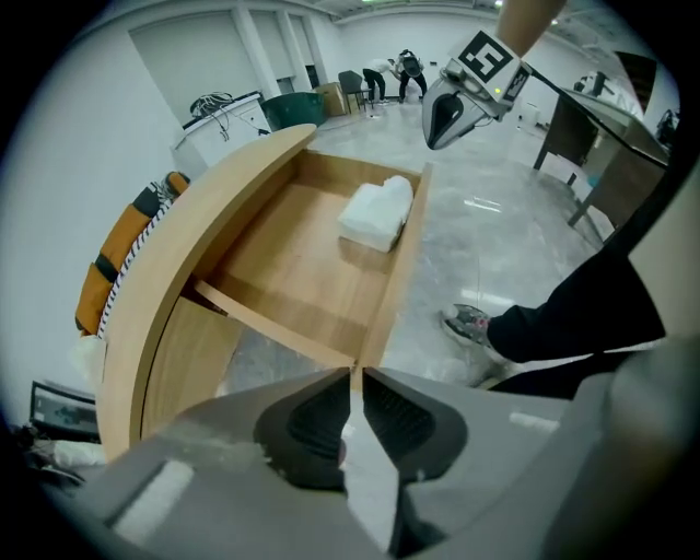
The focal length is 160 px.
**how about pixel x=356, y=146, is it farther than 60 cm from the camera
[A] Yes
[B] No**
A

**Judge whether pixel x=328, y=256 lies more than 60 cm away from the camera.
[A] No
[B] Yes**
A

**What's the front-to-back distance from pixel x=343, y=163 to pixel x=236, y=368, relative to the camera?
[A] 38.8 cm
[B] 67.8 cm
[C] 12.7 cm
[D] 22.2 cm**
D

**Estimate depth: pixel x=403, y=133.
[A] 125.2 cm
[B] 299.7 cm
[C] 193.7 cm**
A

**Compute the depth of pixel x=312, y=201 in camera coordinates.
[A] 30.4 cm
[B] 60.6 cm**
A

